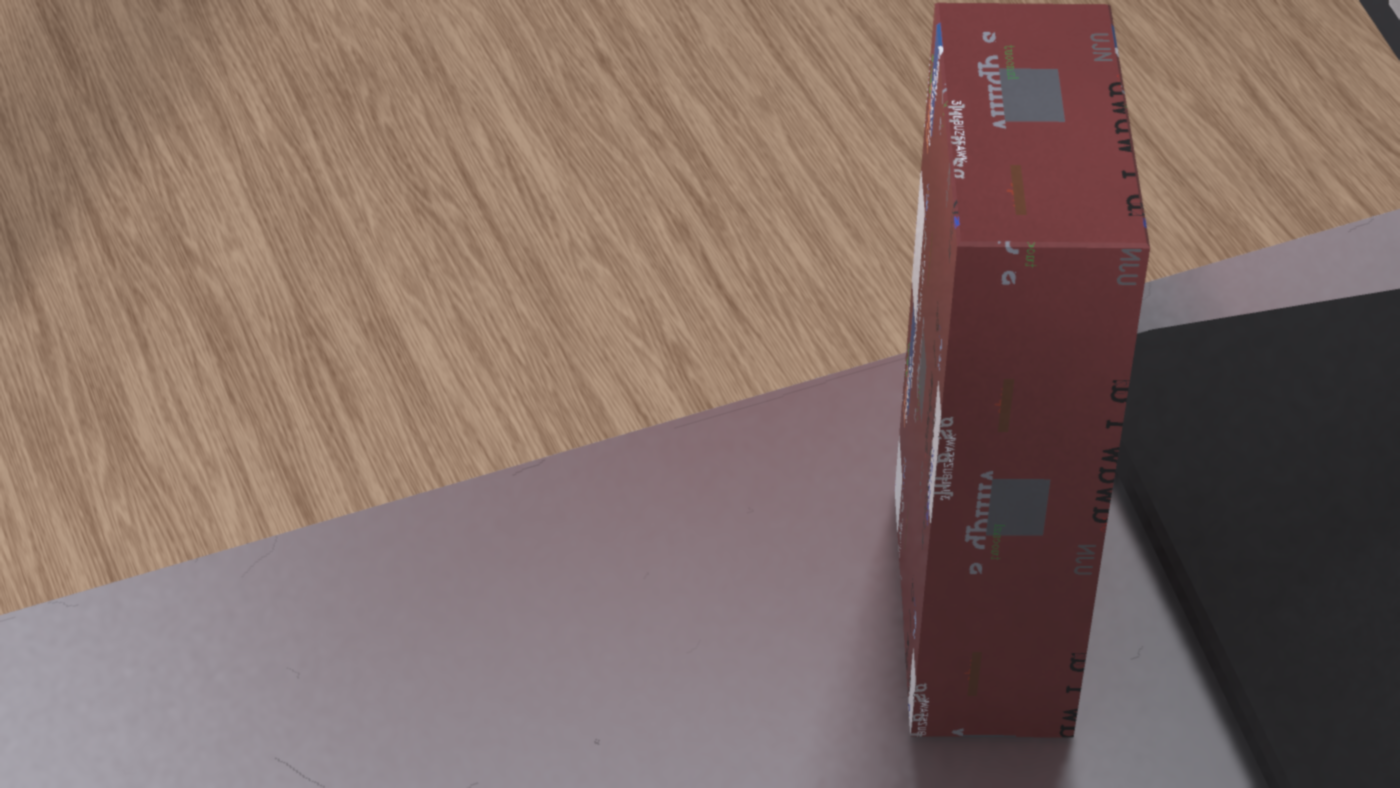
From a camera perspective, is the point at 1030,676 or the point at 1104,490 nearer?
the point at 1104,490

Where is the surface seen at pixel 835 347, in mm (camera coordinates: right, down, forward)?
(85, -29, 1852)

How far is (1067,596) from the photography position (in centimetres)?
69.6

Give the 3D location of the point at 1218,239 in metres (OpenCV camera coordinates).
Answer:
(0.341, -0.102, 1.930)

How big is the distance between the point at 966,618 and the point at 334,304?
3.990ft

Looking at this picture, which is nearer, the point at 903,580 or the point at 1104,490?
the point at 1104,490

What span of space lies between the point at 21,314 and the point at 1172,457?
1.213 meters

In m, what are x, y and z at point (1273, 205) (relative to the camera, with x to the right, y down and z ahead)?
(0.382, -0.125, 1.955)

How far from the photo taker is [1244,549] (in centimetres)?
76.7

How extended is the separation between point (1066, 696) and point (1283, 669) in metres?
0.059

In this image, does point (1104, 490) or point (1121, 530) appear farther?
point (1121, 530)

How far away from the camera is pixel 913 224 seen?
193.8cm

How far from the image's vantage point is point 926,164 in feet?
2.293

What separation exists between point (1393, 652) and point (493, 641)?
0.750 ft

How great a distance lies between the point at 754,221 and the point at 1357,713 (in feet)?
4.042

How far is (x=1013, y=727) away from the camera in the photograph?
2.396 feet

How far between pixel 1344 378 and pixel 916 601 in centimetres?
16.7

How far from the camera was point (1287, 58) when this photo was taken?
2.069 metres

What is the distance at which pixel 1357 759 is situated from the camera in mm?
717

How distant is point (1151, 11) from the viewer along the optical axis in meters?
2.107

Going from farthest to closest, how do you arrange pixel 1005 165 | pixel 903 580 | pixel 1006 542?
1. pixel 903 580
2. pixel 1006 542
3. pixel 1005 165

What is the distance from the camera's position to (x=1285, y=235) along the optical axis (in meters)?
1.934

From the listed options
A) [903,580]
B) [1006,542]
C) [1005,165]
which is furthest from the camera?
[903,580]
